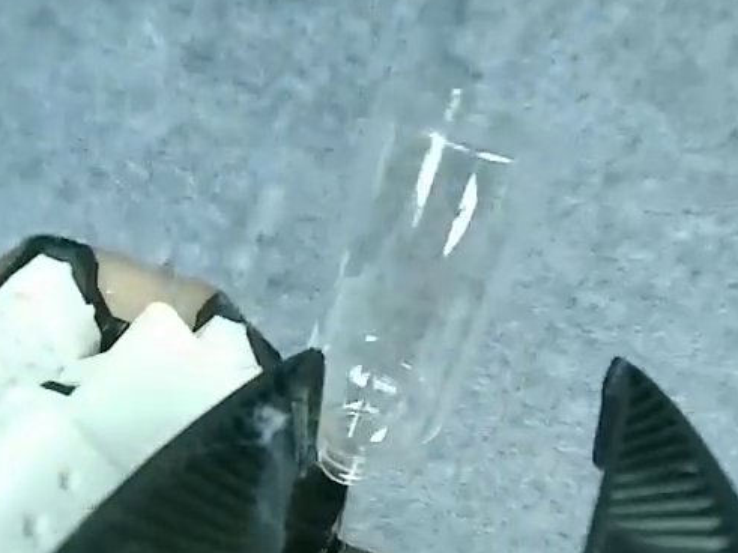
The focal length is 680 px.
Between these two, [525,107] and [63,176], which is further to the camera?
[63,176]

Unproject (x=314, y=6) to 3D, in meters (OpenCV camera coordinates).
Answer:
(-0.015, -0.076, 0.189)

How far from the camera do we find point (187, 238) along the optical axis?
0.225 meters

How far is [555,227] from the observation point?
210 mm

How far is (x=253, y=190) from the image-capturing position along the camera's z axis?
0.704 feet

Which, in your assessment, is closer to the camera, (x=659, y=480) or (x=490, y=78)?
(x=659, y=480)

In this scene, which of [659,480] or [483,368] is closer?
[659,480]

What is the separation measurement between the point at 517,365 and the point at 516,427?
2.6 cm

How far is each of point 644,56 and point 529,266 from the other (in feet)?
0.232

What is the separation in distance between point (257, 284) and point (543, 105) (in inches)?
4.26

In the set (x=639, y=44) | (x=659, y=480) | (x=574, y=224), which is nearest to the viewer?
(x=659, y=480)

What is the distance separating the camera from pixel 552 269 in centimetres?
21.5

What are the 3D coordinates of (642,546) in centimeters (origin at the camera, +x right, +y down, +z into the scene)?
(3.2, 3.2, 8.1)

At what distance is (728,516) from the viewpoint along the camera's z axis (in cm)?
8.4

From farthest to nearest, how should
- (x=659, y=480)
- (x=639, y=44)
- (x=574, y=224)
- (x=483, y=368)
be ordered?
1. (x=483, y=368)
2. (x=574, y=224)
3. (x=639, y=44)
4. (x=659, y=480)

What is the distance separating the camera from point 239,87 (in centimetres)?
20.1

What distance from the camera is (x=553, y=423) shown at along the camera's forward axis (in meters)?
0.239

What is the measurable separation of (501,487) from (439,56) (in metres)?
0.159

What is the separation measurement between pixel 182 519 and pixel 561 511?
0.201 meters

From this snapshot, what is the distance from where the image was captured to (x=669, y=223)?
0.665 feet

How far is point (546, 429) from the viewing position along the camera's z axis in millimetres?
241

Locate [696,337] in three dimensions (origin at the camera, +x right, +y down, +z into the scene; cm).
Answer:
(10.5, 1.9, 21.6)
